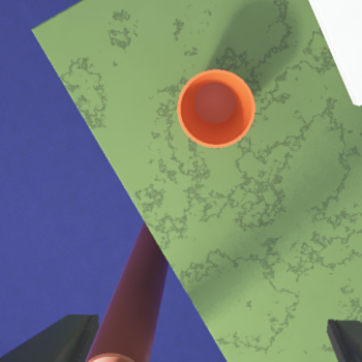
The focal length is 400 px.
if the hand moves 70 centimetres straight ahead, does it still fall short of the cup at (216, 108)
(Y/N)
N
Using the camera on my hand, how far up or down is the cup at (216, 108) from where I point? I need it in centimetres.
Up 1.7 centimetres
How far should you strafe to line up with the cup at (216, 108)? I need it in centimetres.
Right 0.2 centimetres
